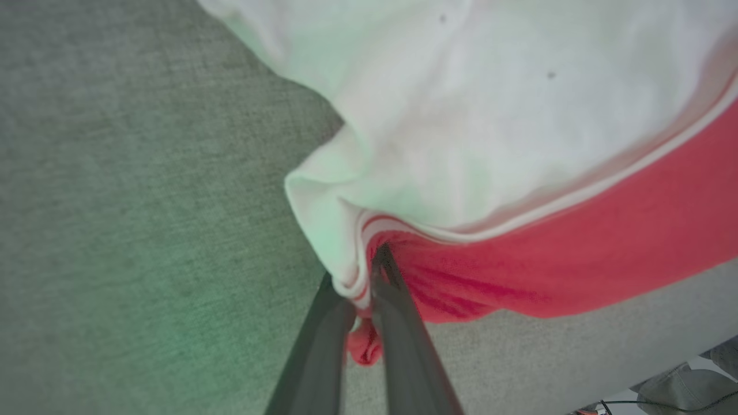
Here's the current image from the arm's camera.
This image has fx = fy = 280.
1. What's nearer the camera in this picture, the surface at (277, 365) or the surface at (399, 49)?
surface at (399, 49)
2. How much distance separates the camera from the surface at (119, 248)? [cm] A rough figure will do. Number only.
7
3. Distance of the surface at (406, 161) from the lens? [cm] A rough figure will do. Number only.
8
